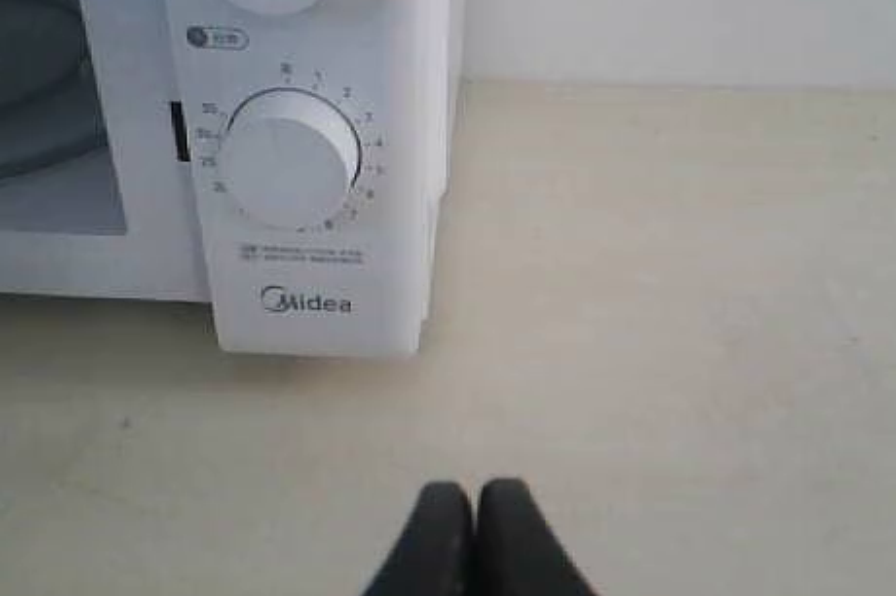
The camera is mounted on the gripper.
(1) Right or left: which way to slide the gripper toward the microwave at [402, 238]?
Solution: Left
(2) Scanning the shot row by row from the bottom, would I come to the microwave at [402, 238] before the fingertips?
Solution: No
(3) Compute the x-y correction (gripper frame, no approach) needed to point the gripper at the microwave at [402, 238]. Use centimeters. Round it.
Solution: 3 centimeters left, then 3 centimeters down
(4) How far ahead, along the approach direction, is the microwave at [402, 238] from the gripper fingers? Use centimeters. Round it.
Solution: 23 centimeters
